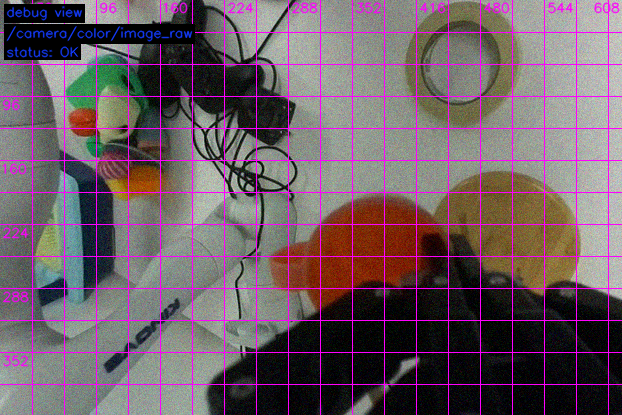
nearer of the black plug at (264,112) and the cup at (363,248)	The cup.
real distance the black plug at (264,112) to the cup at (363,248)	387 millimeters.
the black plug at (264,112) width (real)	67 millimeters.
